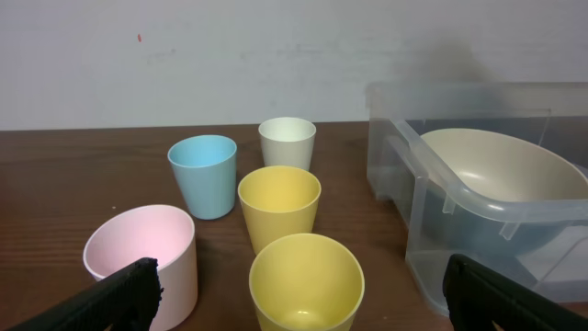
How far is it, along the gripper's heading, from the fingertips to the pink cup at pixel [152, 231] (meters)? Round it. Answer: 0.14 m.
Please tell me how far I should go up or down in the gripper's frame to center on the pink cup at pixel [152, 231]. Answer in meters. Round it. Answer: Down by 0.09 m.
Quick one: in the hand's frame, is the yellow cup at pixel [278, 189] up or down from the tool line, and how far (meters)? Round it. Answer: Down by 0.09 m.
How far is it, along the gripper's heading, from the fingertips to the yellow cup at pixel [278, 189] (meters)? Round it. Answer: 0.20 m.
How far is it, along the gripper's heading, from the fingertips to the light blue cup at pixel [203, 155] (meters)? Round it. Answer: 0.26 m.
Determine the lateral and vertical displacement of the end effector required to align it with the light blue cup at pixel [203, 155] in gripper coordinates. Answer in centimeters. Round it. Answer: Left by 11 cm, down by 8 cm.
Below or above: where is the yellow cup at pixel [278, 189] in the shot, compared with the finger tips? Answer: Above.
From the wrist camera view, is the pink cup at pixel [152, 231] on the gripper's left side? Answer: Yes.
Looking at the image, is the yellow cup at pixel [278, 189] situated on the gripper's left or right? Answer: Left.
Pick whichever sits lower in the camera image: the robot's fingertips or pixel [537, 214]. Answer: The robot's fingertips.
